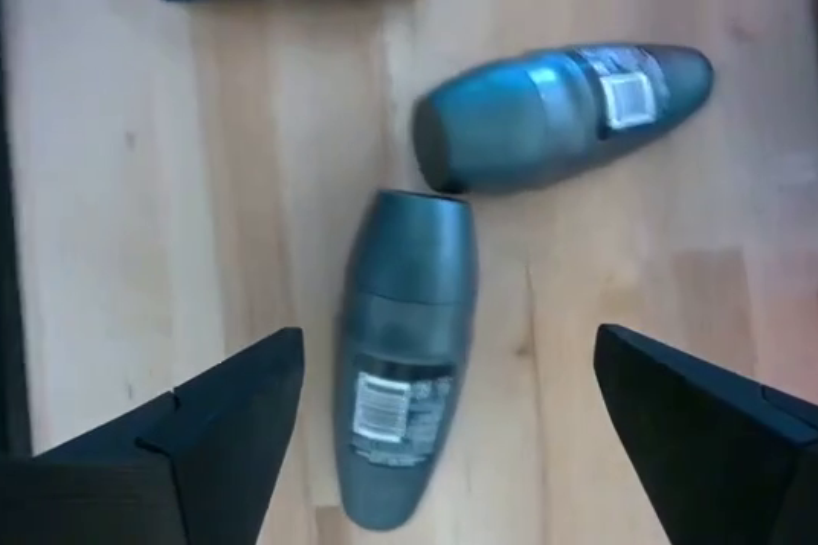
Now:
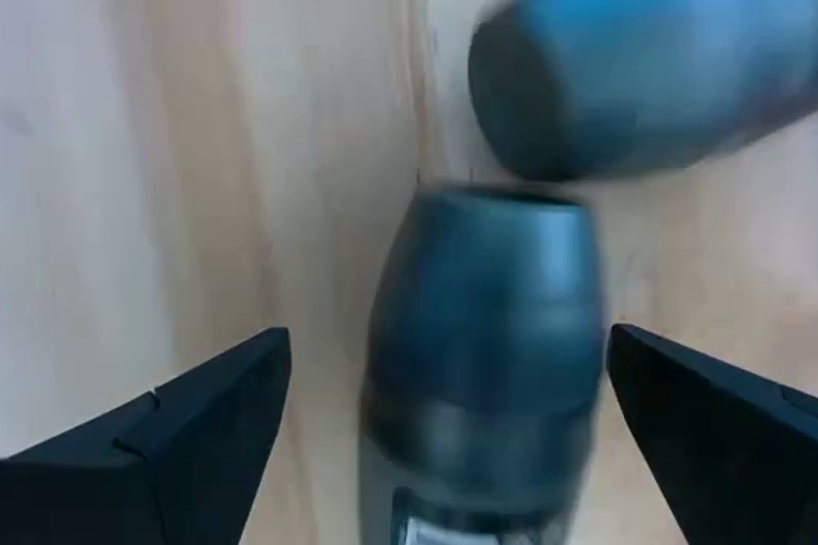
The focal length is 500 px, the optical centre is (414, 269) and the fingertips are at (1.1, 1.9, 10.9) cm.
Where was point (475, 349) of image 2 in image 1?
[402, 271]
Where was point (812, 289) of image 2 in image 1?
[622, 273]
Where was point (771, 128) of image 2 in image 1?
[573, 173]
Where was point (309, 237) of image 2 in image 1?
[309, 223]
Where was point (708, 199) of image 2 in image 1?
[560, 216]
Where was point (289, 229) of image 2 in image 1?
[297, 218]
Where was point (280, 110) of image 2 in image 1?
[298, 143]
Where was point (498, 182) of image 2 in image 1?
[423, 192]
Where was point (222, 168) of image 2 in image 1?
[258, 177]
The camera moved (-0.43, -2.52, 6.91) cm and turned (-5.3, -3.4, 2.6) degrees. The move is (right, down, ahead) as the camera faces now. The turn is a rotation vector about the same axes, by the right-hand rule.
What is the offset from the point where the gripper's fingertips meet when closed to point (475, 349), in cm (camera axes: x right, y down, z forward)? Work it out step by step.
Same point in image 1: (402, 271)
Lens distortion: small
With the camera's turn undone = (402, 271) rotated by (5.3, 3.4, -2.6) degrees = (431, 224)
Shift in y = 224 − 349 = -125 px
Pixels from centre = 224 − 269 = -45 px
Depth = (focal length × move down − pixels from centre × move ahead) ÷ shift = (500 × (-2.52) − (-45) × 6.91) ÷ (-125) = (-1260 − (-310.95)) ÷ (-125) = -949.05 ÷ (-125) = 7.6 cm
Right of the camera = (x − centre x) × depth ÷ focal length = (475 − 414) × 7.6 ÷ 500 = 0.9 cm
Down from the camera = (y − centre y) × depth ÷ focal length = (349 − 269) × 7.6 ÷ 500 = 1.2 cm
From the fingertips = (right, down, depth) − fingertips = (0.9, 1.2, 7.6) − (1.1, 1.9, 10.9) = (-0.2, -0.7, -3.3) cm
Between the fingers? maybe
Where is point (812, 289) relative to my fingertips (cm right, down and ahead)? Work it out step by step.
Same point in image 1: (622, 273)
Lens distortion: small
With the camera's turn undone = (622, 273) rotated by (5.3, 3.4, -2.6) degrees = (658, 216)
Shift in x = 658 − 812 = -154 px
Pixels from centre = 658 − 414 = 244 px
Depth = (focal length × move right − pixels from centre × move ahead) ÷ shift = (500 × (-0.43) − 244 × 6.91) ÷ (-154) = (-215 − 1686.04) ÷ (-154) = -1901.04 ÷ (-154) = 12.3 cm
Right of the camera = (x − centre x) × depth ÷ focal length = (812 − 414) × 12.3 ÷ 500 = 9.8 cm
Down from the camera = (y − centre y) × depth ÷ focal length = (289 − 269) × 12.3 ÷ 500 = 0.5 cm
From the fingertips = (right, down, depth) − fingertips = (9.8, 0.5, 12.3) − (1.1, 1.9, 10.9) = (8.7, -1.4, 1.4) cm
Between the fingers? no
